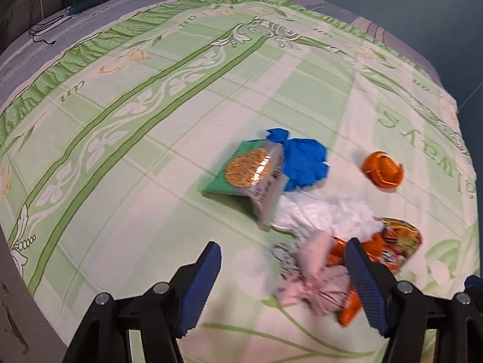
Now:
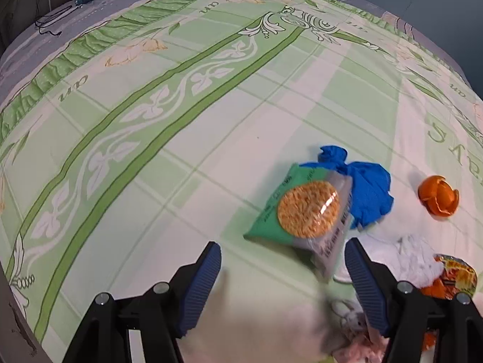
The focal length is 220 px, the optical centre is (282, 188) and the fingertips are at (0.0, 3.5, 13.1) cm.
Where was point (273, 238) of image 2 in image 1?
[221, 191]
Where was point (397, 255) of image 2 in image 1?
[329, 208]
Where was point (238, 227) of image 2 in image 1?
[198, 187]
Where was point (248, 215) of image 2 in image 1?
[207, 179]
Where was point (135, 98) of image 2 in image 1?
[125, 99]
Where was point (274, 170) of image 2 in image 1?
[228, 147]
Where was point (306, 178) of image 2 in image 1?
[249, 148]
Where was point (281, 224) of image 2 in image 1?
[227, 180]
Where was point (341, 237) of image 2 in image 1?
[275, 190]
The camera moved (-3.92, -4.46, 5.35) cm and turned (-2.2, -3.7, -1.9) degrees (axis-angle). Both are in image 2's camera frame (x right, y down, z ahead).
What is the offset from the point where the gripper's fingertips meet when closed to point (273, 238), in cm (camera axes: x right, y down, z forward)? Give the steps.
Match in image 1: (221, 191)
Lens distortion: small
With the camera's turn undone = (221, 191) rotated by (2.2, 3.7, 1.9) degrees = (236, 181)
Parallax in y = 181 − 238 = -57 px
Pixels from centre = 181 − 188 = -7 px
Depth = (focal length × move down − pixels from centre × move ahead) / parallax = (220 × (-4.46) − (-7) × 5.35) / (-57) = (-981.2 − (-37.45)) / (-57) = -943.75 / (-57) = 16.6 cm
Right of the camera = (x − centre x) × depth / focal length = (273 − 282) × 16.6 / 220 = -0.7 cm
Down from the camera = (y − centre y) × depth / focal length = (238 − 188) × 16.6 / 220 = 3.8 cm
From the fingertips = (right, down, depth) − fingertips = (-0.7, 3.8, 16.6) − (0.0, 3.5, 13.1) = (-0.7, 0.3, 3.5) cm
Between the fingers? no
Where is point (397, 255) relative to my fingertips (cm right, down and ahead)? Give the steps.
Match in image 1: (329, 208)
Lens distortion: too large to triangulate
Depth by eye ≈ 17.5 cm
Right of the camera ≈ 10.5 cm
Down from the camera ≈ 6.2 cm
From the fingertips = (right, down, depth) − fingertips = (10.5, 6.2, 17.5) − (0.0, 3.5, 13.1) = (10.5, 2.7, 4.4) cm
Between the fingers? no
